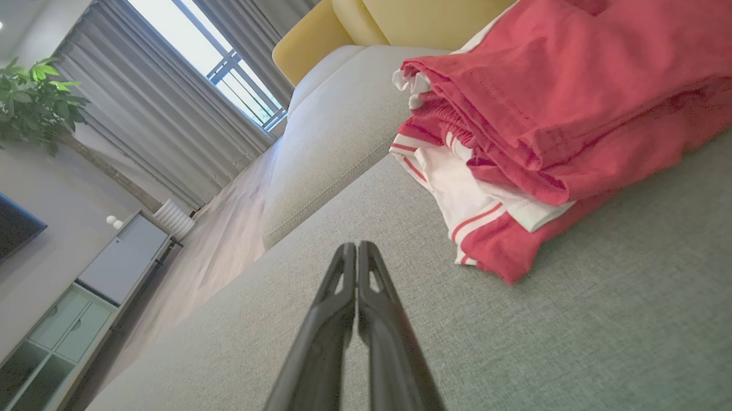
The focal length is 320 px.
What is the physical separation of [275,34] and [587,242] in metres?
3.650

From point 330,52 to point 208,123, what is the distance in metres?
1.895

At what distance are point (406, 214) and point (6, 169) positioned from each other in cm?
345.5

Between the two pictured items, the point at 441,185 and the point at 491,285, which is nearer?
the point at 491,285

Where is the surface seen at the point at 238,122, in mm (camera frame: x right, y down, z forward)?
(-1398, -910, 3532)

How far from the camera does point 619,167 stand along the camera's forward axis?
0.146 meters

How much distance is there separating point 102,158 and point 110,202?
439mm

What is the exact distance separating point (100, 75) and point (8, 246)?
6.630 feet

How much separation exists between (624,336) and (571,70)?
133mm

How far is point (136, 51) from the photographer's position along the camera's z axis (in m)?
3.120

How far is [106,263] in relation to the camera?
2133 millimetres

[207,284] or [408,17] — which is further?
[207,284]

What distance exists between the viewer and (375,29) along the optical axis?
4.929 feet

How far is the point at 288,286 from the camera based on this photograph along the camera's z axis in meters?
0.308

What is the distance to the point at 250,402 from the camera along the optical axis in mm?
222

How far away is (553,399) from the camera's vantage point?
0.126 m

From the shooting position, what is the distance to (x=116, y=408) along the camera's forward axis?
0.378 meters

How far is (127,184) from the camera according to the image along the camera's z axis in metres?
2.966

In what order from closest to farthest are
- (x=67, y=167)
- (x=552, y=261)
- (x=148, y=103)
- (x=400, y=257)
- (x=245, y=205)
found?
(x=552, y=261) < (x=400, y=257) < (x=245, y=205) < (x=67, y=167) < (x=148, y=103)

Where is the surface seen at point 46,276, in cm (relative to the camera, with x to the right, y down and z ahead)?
(-223.7, 49.0, 206.9)

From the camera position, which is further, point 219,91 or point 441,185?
point 219,91

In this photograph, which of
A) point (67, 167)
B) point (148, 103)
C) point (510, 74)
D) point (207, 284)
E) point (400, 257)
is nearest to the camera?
point (510, 74)

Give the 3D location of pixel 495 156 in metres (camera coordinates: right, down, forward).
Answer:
(0.073, -0.028, 0.189)
